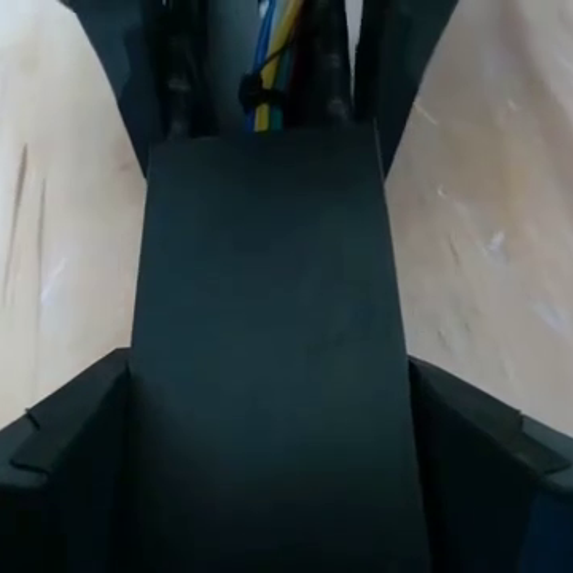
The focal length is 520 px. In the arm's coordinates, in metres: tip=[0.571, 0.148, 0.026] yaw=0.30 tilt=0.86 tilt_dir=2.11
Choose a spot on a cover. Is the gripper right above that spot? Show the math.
Cover: at (137, 366)
Going straight down, the gripper lands at: (267, 371)
Error right in the image ~ -0.019 m
Error up in the image ~ -0.006 m
Image right, in the arm's axes = (cos(yaw), sin(yaw)) = (cos(0.30), sin(0.30)) = (0.955, 0.296)
Image up, in the arm's axes = (-sin(yaw), cos(yaw)) = (-0.296, 0.955)
Move = error right * image right + error up * image up = -0.019 * (0.955, 0.296) + (-0.006) * (-0.296, 0.955) = (-0.016, -0.011) m
Target = tip + move = (0.571, 0.148) + (-0.016, -0.011) = (0.555, 0.137) m
Length of the move = sqrt((-0.016)**2 + (-0.011)**2) = 0.019 m
Lined up (within 0.02 m)? 0.019 < 0.02, so yes
